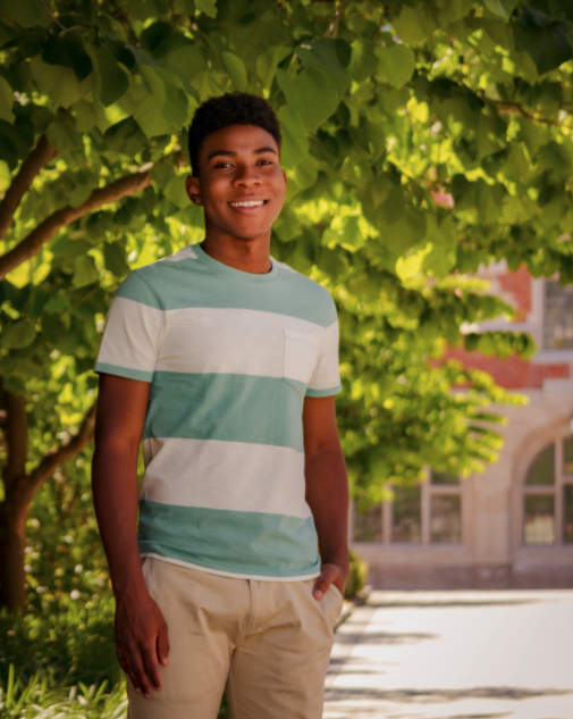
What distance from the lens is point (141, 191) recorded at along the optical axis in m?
10.5

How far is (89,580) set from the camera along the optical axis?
1941 centimetres

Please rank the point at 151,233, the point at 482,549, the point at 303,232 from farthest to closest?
1. the point at 482,549
2. the point at 151,233
3. the point at 303,232

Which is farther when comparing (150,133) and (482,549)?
(482,549)

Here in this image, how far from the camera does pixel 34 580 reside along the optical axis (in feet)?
62.4

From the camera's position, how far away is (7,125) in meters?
6.89

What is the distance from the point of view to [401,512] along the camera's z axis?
4233 centimetres

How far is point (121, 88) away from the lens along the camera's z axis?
15.2ft

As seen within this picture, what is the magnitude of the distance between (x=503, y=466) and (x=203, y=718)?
3719 cm

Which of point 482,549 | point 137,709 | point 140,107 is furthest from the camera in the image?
point 482,549

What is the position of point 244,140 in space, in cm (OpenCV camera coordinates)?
(-10, -51, 454)

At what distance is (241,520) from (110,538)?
314 millimetres

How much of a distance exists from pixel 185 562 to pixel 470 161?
477 cm

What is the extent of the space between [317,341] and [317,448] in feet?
1.29

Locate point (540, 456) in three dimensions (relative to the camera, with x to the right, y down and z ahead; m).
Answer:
(5.49, 2.08, 41.83)

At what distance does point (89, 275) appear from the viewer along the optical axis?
10.1 meters

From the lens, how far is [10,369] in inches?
415

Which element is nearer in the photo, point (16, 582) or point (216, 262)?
point (216, 262)

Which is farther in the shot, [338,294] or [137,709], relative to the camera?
[338,294]

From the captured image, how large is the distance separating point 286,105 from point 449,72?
19.8 feet

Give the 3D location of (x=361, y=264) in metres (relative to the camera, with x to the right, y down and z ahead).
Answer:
(0.46, -0.58, 11.86)

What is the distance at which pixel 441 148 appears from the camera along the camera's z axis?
11091 millimetres

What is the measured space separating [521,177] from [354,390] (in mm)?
8075
